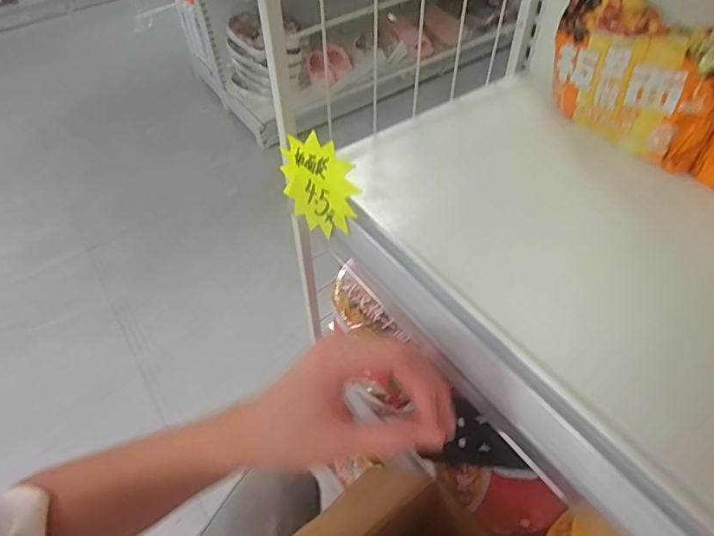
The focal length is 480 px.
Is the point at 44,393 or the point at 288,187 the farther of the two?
the point at 44,393

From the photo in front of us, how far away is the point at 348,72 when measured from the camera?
448 mm

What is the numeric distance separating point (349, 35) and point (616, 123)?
258 millimetres

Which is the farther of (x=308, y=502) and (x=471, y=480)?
(x=308, y=502)

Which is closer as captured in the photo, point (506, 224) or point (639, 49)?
point (639, 49)

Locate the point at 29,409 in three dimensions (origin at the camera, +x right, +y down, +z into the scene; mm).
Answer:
(-1064, 459, 1547)

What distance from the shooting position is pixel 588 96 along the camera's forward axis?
0.460 meters

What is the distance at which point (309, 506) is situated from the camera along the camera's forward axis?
0.602 metres

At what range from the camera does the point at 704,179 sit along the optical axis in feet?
1.373

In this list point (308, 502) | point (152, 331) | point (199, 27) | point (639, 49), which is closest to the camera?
point (639, 49)

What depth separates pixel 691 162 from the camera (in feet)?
1.403

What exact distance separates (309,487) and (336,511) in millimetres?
88

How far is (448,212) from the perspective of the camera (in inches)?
18.85

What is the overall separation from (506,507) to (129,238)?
64.92 inches

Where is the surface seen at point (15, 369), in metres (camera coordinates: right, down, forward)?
(-1.077, 0.320, 1.501)

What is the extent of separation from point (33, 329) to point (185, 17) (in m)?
1.428

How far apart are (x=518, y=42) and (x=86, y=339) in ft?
5.030

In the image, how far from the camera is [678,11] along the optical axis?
0.438 metres

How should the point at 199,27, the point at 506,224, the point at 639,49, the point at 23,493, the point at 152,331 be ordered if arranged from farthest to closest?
the point at 199,27, the point at 152,331, the point at 506,224, the point at 639,49, the point at 23,493

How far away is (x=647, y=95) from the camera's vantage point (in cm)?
41.9

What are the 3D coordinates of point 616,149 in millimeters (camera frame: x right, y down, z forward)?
(248, -113, 465)

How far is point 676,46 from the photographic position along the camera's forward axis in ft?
1.262

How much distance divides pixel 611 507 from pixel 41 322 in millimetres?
1690
